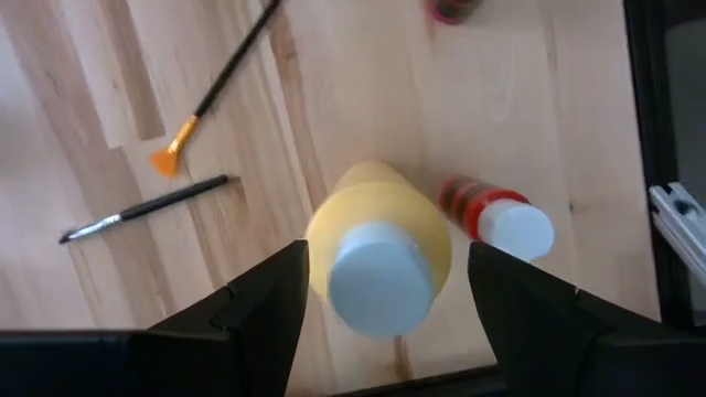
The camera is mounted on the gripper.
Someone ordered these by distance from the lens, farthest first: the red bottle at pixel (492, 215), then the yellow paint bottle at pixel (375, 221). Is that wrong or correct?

Correct

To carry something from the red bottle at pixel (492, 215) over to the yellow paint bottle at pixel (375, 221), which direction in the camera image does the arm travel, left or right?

Left

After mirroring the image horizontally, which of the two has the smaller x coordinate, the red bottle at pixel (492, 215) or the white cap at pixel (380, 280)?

The red bottle

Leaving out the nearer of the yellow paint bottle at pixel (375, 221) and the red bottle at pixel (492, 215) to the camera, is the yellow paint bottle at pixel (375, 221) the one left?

No

